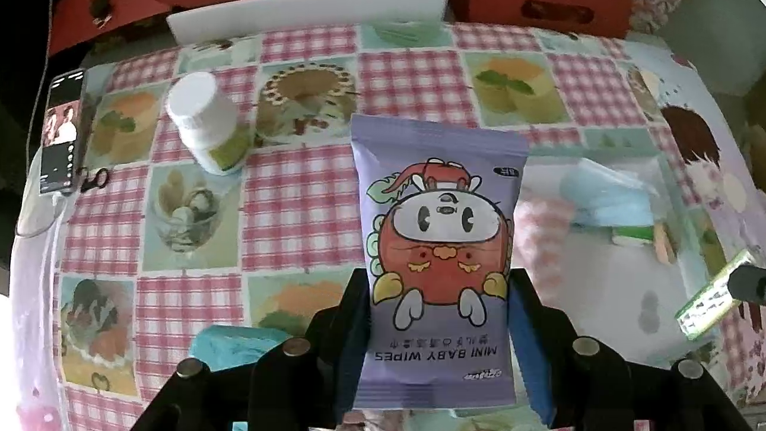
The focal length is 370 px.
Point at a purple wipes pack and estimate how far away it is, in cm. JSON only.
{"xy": [439, 188], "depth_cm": 11.0}
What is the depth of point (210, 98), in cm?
24.0
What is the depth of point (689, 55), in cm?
101.9
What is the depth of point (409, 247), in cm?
10.5
